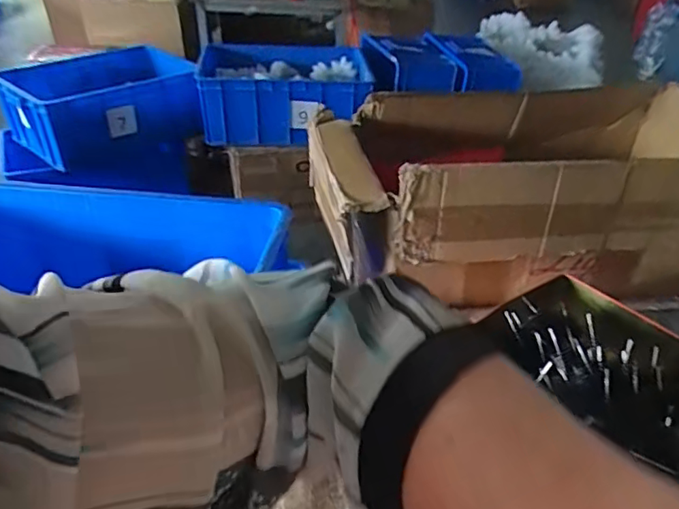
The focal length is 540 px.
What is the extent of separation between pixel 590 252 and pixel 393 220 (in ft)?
0.867

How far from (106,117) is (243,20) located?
67.4 centimetres

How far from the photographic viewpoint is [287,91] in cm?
189.7

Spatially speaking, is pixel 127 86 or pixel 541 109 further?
pixel 127 86

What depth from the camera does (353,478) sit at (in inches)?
6.99

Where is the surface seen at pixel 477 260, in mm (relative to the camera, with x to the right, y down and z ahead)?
(165, 8, 639)

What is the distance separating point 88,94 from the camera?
1.889m

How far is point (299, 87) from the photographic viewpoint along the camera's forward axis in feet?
6.262

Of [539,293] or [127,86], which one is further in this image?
[127,86]

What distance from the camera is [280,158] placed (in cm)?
201.3

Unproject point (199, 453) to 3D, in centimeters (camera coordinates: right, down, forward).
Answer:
(-4.6, 6.7, 18.6)

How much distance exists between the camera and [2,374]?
0.496 ft

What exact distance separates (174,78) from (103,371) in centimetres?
200.2

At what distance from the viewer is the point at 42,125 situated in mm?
1876

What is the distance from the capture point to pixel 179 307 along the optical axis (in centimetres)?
20.1

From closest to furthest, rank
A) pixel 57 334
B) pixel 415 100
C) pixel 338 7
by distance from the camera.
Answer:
pixel 57 334 → pixel 415 100 → pixel 338 7

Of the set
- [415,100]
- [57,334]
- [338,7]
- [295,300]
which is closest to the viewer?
[57,334]

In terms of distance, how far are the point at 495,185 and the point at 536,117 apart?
0.286 meters

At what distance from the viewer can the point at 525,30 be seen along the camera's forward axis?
245.9 cm

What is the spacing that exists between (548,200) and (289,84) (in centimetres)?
144.7

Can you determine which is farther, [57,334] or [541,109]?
[541,109]

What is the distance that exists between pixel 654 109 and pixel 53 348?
90.7 cm

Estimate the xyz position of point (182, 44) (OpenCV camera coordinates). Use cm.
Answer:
(-69.0, -93.3, 248.4)
